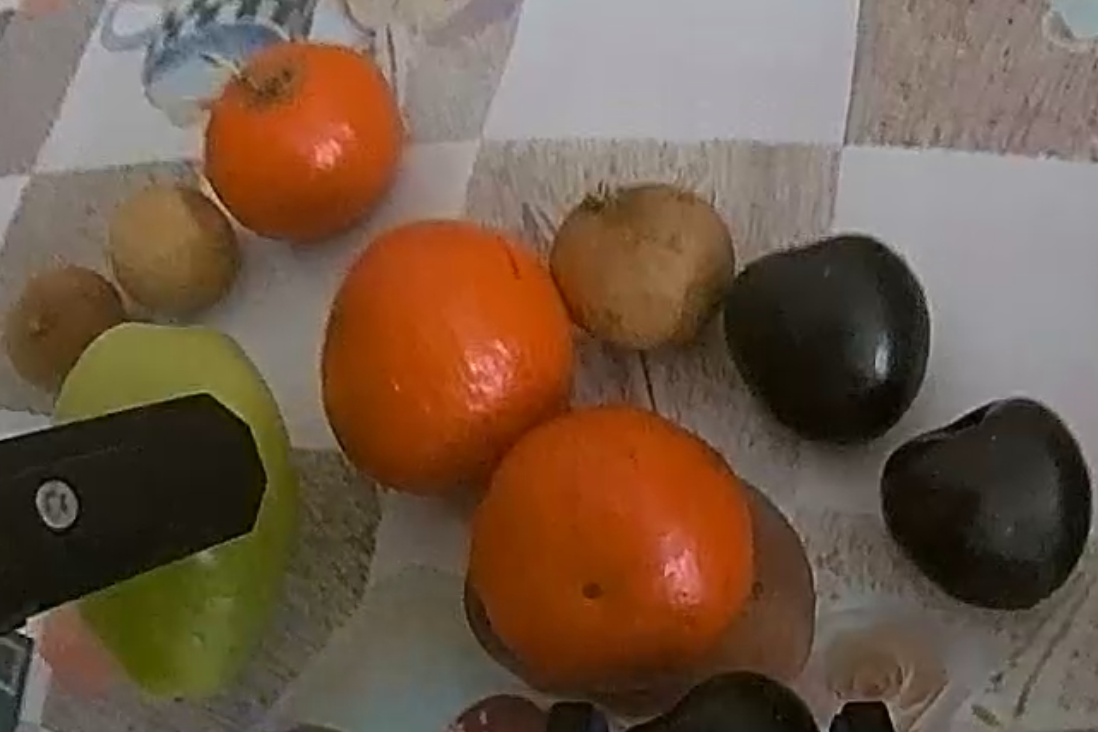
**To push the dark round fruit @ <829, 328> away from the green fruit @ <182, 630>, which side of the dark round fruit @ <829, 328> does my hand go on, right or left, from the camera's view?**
left

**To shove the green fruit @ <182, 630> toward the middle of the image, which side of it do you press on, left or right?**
left

